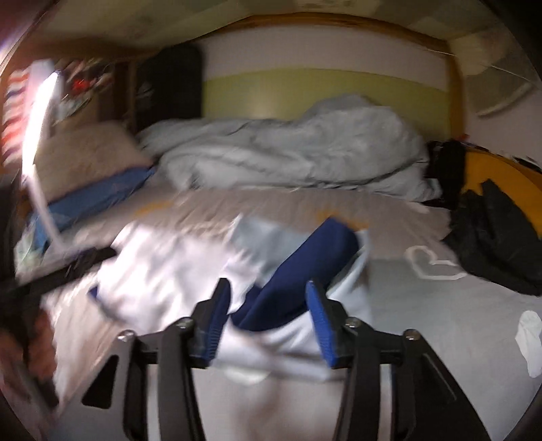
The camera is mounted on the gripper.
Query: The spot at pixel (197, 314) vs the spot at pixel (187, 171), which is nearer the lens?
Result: spot at pixel (197, 314)
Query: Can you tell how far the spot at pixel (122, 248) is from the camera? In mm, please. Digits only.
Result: 287
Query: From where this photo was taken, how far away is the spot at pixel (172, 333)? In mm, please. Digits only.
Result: 65
